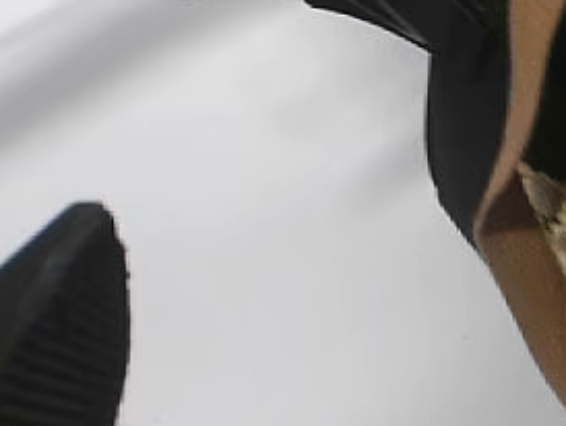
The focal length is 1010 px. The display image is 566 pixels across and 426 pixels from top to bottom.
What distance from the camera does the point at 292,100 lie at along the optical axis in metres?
0.486

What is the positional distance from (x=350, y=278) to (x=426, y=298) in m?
0.035

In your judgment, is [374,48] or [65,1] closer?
[374,48]

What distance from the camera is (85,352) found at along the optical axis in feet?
0.362

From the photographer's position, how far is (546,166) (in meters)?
0.299

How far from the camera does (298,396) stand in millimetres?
397

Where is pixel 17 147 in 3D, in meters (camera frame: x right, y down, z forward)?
(-0.138, -0.035, 0.549)

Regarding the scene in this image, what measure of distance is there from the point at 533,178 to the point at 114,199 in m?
0.249

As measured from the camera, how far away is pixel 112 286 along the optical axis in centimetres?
11.8

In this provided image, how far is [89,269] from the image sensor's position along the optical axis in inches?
4.29

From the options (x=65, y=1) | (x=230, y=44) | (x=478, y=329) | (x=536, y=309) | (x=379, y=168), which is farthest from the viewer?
(x=65, y=1)

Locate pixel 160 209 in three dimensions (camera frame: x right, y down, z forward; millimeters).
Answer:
(-56, -2, 480)

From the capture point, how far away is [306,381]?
39.9cm

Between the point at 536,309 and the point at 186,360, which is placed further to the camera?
the point at 186,360

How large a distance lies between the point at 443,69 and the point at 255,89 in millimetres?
174

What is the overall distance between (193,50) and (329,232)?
0.155 meters

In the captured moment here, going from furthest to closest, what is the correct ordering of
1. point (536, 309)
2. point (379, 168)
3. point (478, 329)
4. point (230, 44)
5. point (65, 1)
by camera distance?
point (65, 1)
point (230, 44)
point (379, 168)
point (478, 329)
point (536, 309)

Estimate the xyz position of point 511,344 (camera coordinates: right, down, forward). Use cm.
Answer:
(8.3, 4.7, 37.1)

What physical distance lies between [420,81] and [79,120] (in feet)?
0.617

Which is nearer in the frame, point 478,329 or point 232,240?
point 478,329

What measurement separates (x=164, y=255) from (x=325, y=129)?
0.297ft

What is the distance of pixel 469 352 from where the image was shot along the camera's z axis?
377 mm

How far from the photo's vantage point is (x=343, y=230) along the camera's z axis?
430 millimetres
